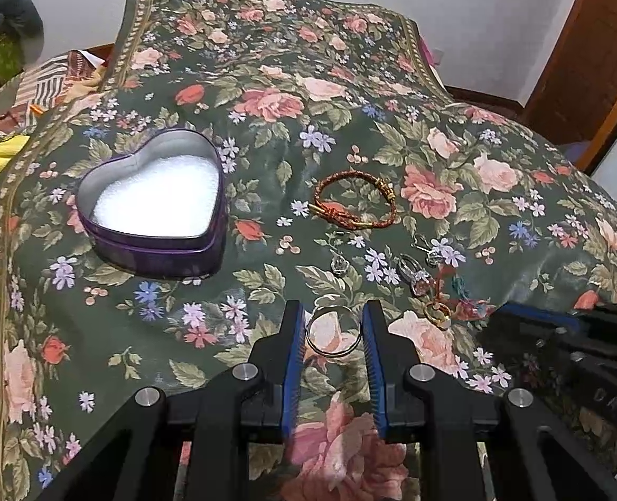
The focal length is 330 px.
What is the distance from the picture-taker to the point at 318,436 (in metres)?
0.134

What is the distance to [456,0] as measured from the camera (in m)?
1.216

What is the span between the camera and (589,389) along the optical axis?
8.0 cm

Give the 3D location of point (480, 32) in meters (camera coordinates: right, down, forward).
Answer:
(0.996, -1.277, 1.392)

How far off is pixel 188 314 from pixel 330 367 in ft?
0.265

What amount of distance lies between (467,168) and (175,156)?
0.246 meters

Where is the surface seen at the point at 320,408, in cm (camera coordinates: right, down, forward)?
(0.5, 7.8, 14.6)

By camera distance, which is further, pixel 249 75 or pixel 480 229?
pixel 249 75

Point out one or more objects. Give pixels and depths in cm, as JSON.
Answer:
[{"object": "heart tin", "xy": [157, 254], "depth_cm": 16.3}]

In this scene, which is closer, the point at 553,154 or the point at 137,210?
the point at 137,210

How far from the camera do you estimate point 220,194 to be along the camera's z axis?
0.595ft

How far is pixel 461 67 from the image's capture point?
1.608 metres

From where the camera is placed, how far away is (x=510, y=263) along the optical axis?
0.201m

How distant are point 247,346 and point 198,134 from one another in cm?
14.3

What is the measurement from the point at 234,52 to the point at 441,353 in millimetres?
589

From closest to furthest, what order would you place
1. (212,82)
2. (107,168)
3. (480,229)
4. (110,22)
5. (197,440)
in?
(197,440)
(107,168)
(480,229)
(212,82)
(110,22)

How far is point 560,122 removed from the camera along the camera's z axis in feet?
4.762

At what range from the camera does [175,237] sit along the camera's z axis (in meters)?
0.157
